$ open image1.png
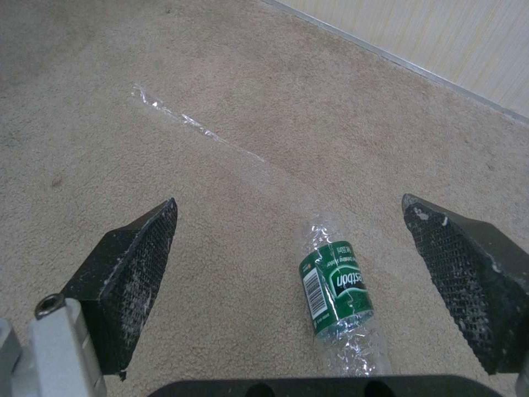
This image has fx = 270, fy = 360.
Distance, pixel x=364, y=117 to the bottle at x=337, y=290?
11.5 in.
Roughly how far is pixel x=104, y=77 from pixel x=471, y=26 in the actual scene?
26.3 in.
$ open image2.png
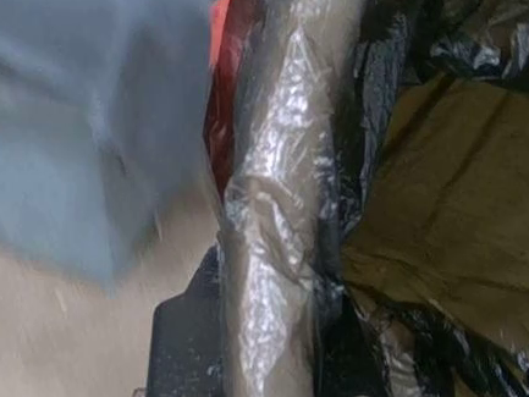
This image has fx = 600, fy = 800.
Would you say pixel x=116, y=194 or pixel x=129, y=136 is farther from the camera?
Pixel x=116, y=194.
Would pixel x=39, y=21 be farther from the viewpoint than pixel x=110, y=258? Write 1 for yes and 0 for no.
0
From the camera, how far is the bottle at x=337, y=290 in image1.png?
9.5 in.
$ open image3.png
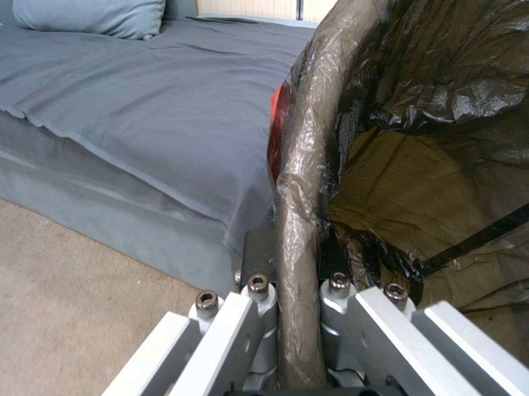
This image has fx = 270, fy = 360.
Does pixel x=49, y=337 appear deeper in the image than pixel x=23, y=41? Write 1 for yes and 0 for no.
0
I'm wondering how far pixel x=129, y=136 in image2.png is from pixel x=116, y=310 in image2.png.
7.5 in.
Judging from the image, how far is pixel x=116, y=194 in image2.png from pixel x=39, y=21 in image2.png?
6.4 in.
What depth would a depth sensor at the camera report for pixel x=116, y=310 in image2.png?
25.5 in.
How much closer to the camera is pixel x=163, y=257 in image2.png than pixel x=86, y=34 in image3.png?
6.6 in.
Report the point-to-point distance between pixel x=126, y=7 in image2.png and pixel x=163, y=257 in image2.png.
10.9 in.
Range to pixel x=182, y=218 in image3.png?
18.3 in.
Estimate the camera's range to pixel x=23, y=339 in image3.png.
21.5 in.
